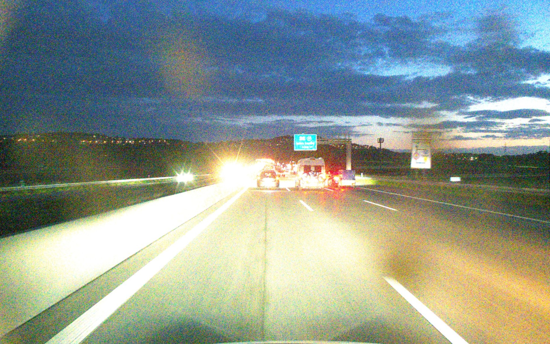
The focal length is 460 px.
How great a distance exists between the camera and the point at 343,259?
8.15 meters

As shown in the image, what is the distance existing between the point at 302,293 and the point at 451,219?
11.0 m

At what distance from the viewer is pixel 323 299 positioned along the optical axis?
18.6 feet

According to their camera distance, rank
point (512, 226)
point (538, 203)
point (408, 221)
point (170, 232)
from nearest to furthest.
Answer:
1. point (170, 232)
2. point (512, 226)
3. point (408, 221)
4. point (538, 203)

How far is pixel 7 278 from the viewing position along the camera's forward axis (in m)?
4.48

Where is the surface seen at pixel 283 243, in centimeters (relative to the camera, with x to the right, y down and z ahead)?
(9, 152, 998)

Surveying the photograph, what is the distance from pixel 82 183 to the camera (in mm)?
57111

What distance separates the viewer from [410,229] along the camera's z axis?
12560 mm

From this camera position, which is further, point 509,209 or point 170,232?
point 509,209

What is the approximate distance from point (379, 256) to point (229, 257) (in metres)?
2.76

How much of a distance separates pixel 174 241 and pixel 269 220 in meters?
4.98

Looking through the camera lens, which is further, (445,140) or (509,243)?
(445,140)

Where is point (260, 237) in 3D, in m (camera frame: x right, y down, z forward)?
(-0.43, 1.51, 10.74)

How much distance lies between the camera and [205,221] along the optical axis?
13.9 m

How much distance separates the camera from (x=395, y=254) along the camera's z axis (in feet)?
28.6

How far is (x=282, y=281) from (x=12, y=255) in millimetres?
3368

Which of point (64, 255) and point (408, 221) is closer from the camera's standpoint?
point (64, 255)

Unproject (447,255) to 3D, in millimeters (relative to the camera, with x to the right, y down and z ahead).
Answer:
(3167, 1544, 8696)

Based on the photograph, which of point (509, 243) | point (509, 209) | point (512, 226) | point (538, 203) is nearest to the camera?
point (509, 243)

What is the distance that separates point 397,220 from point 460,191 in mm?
19378

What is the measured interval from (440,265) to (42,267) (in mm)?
5959

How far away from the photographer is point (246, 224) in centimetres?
1325

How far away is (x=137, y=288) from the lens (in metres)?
6.05
